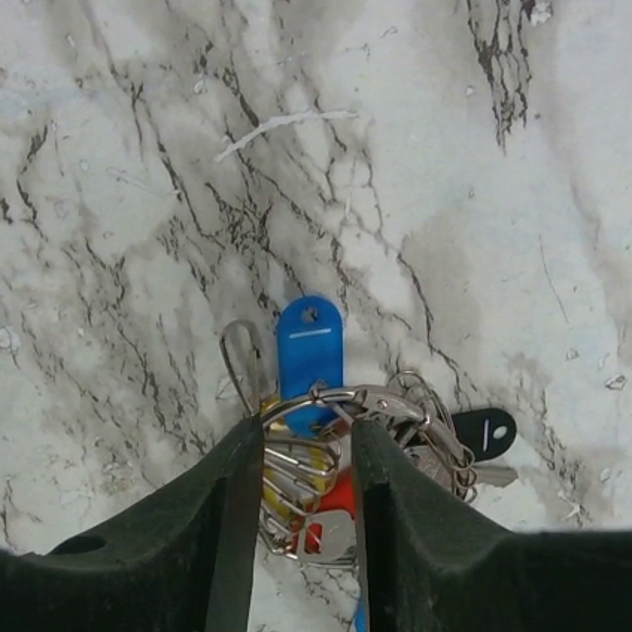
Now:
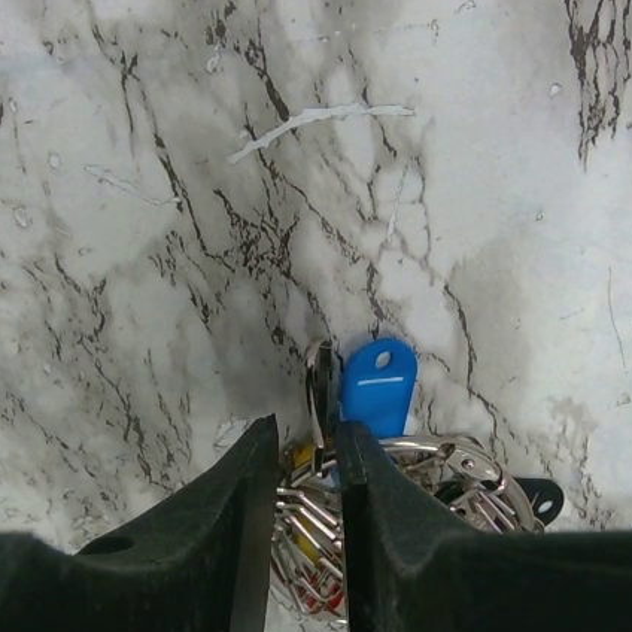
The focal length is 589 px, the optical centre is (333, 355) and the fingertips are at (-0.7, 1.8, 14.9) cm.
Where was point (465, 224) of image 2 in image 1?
[409, 202]
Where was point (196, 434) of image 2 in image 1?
[200, 388]
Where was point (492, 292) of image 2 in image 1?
[439, 260]
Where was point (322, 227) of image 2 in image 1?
[292, 209]
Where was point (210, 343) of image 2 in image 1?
[209, 308]
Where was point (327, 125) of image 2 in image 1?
[289, 129]
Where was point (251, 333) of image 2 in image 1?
[240, 299]
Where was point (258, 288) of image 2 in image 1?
[244, 261]
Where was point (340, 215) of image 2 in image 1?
[305, 199]
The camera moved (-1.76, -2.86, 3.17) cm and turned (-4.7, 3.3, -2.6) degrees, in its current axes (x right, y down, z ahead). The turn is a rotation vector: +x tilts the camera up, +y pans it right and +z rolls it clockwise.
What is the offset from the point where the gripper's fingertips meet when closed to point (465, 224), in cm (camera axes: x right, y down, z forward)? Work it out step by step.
Match in image 1: (409, 202)
Lens distortion: small
Without the rotation = (409, 202) rotated by (4.7, -3.3, 2.6) degrees = (384, 153)
Disparity in x = 384 − 465 = -81 px
Pixels from centre = 384 − 333 = 51 px
Depth = (focal length × move right − pixels from centre × move ahead) ÷ disparity = (589 × (-1.76) − 51 × 3.17) ÷ (-81) = (-1036.64 − 161.67) ÷ (-81) = -1198.31 ÷ (-81) = 14.8 cm
Right of the camera = (x − centre x) × depth ÷ focal length = (465 − 333) × 14.8 ÷ 589 = 3.3 cm
Down from the camera = (y − centre y) × depth ÷ focal length = (224 − 355) × 14.8 ÷ 589 = -3.3 cm
From the fingertips = (right, down, depth) − fingertips = (3.3, -3.3, 14.8) − (-0.7, 1.8, 14.9) = (4.0, -5.1, -0.1) cm
Between the fingers? no
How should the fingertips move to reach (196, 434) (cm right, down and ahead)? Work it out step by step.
Match in image 1: (200, 388)
Lens distortion: small
Without the rotation = (200, 388) rotated by (4.7, -3.3, 2.6) degrees = (164, 333)
Disparity in y = 333 − 434 = -101 px
Pixels from centre = 333 − 355 = -22 px
Depth = (focal length × move down − pixels from centre × move ahead) ÷ disparity = (589 × (-2.86) − (-22) × 3.17) ÷ (-101) = (-1684.54 − (-69.74)) ÷ (-101) = -1614.8 ÷ (-101) = 16.0 cm
Right of the camera = (x − centre x) × depth ÷ focal length = (196 − 333) × 16.0 ÷ 589 = -3.7 cm
Down from the camera = (y − centre y) × depth ÷ focal length = (434 − 355) × 16.0 ÷ 589 = 2.1 cm
From the fingertips = (right, down, depth) − fingertips = (-3.7, 2.1, 16.0) − (-0.7, 1.8, 14.9) = (-3.0, 0.3, 1.1) cm
Between the fingers? maybe
